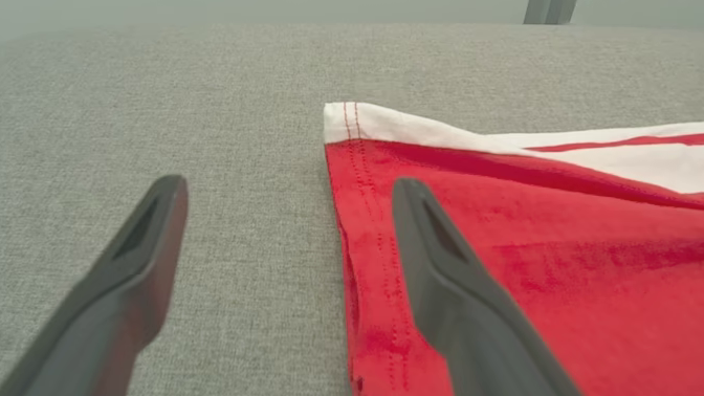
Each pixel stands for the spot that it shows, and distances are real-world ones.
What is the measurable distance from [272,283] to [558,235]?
11.7 centimetres

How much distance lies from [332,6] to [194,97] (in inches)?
18.20

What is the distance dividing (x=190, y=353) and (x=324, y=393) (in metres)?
0.05

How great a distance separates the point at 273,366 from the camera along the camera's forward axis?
18.5 cm

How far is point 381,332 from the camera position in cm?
18.9

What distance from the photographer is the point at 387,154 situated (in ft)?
0.79

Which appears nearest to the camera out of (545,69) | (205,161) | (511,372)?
(511,372)

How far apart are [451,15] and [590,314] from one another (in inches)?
24.13

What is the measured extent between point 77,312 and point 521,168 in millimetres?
208

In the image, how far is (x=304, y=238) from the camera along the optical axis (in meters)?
0.23

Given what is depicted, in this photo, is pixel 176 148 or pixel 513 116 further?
pixel 513 116

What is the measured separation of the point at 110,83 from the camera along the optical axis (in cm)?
32.8

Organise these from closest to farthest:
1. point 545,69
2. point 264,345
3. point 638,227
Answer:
point 264,345 → point 638,227 → point 545,69

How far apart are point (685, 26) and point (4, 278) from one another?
889 millimetres

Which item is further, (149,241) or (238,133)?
(238,133)

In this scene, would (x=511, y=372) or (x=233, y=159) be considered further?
(x=233, y=159)

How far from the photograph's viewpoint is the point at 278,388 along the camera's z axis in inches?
7.10

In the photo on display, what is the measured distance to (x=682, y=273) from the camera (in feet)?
0.70

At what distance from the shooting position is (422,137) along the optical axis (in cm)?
24.1

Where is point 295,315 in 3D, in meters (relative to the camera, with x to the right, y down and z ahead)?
(-0.022, 0.046, 0.199)

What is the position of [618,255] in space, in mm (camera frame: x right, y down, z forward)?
(102, 22, 216)

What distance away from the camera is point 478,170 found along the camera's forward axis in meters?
0.24

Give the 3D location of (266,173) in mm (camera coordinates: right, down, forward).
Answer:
(-44, -13, 257)
